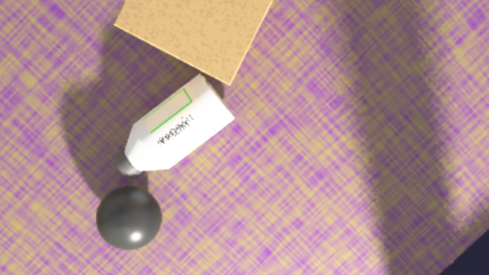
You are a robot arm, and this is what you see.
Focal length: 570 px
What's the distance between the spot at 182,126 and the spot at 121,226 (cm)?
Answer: 11.4 cm
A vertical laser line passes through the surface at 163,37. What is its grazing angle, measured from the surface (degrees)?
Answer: 90°
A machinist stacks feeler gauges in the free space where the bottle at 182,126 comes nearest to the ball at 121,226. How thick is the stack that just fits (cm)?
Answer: 0.7 cm
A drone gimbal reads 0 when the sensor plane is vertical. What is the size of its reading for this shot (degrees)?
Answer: 83°
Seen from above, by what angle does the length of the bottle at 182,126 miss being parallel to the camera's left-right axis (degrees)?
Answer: 37°
